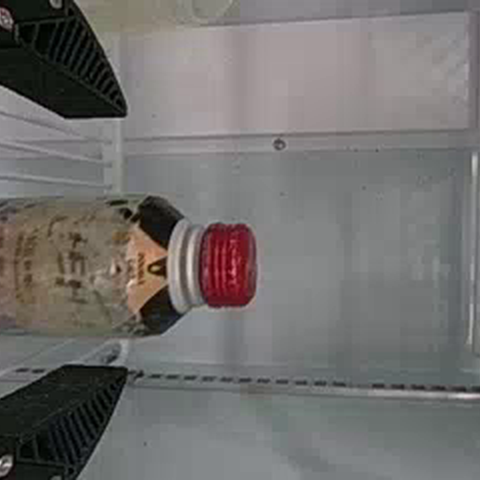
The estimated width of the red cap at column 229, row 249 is 23 mm.
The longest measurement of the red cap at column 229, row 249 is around 34 mm.
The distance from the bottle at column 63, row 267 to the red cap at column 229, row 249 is 66 mm.
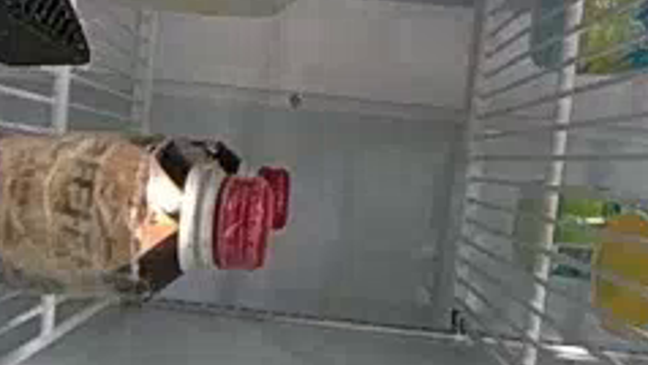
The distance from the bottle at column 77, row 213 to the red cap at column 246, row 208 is 63 mm.
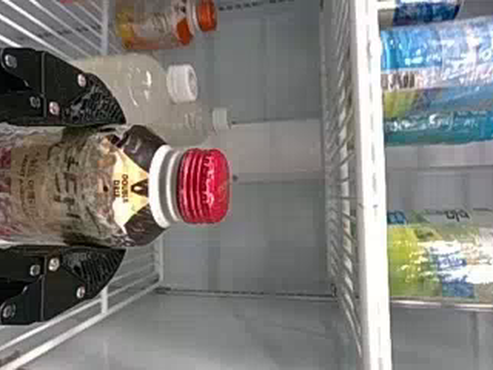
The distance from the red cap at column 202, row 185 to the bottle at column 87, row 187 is 54 mm.
